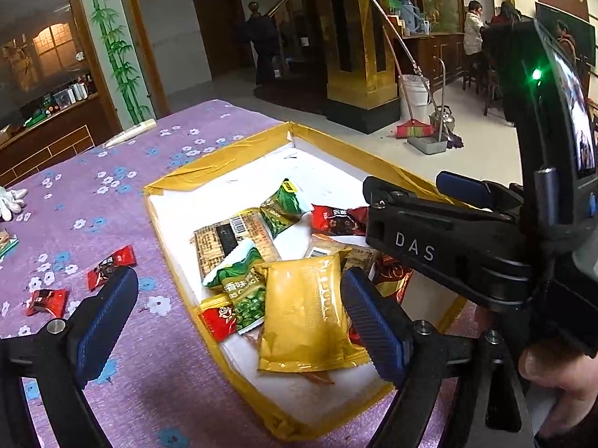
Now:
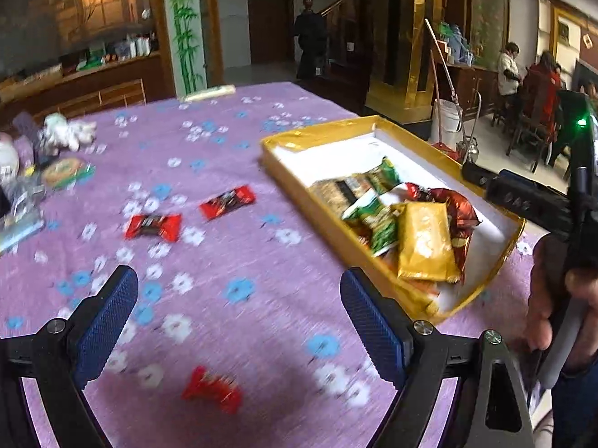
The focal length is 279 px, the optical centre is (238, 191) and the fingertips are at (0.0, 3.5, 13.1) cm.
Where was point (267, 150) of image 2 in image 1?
[147, 200]
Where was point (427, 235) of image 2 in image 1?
[301, 308]
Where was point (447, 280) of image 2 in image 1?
[347, 366]
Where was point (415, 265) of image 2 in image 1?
[284, 355]
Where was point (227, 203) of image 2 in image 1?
[105, 271]
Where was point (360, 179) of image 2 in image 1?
[249, 218]
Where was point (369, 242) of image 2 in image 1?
[235, 316]
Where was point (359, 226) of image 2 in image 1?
[224, 293]
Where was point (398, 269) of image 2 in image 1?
[260, 359]
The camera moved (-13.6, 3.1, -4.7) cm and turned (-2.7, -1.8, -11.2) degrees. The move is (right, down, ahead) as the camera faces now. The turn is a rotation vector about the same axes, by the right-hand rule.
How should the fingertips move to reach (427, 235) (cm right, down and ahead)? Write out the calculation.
Same point in image 1: (301, 308)
Lens distortion: too large to triangulate
Depth ≈ 19.9 cm
Right of the camera ≈ 16.4 cm
Down from the camera ≈ 3.9 cm
From the fingertips = (right, down, depth) - fingertips = (16.4, 3.9, 19.9) - (0.0, 3.5, 13.1) = (16.4, 0.4, 6.8) cm
Between the fingers? no
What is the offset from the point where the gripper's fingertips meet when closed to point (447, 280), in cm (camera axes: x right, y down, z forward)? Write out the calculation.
Same point in image 1: (347, 366)
Lens distortion: too large to triangulate
Depth ≈ 18.3 cm
Right of the camera ≈ 18.2 cm
Down from the camera ≈ 7.8 cm
From the fingertips = (right, down, depth) - fingertips = (18.2, 7.8, 18.3) - (0.0, 3.5, 13.1) = (18.2, 4.3, 5.2) cm
Between the fingers? no
